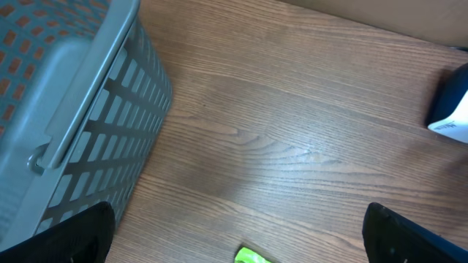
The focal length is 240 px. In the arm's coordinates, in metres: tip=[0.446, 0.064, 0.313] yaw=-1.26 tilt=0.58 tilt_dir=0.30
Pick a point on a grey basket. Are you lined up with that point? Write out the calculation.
Grey basket: at (86, 90)
Where the gripper would land: (233, 173)
Offset right in the image ≈ -0.094 m
Offset up in the image ≈ 0.066 m
Image right, in the arm's axes = (cos(yaw), sin(yaw)) = (cos(-1.26), sin(-1.26)) = (0.306, -0.952)
Image up, in the arm's axes = (-sin(yaw), cos(yaw)) = (0.952, 0.306)
Move = offset right × image right + offset up × image up = -0.094 × (0.306, -0.952) + 0.066 × (0.952, 0.306) = (0.034, 0.110) m
New position = tip + move = (0.446, 0.064) + (0.034, 0.110) = (0.480, 0.174) m
Distance to move = √(0.034² + 0.110²) = 0.115 m
Lined up (within 0.02 m)? 0.115 ≥ 0.02, so no
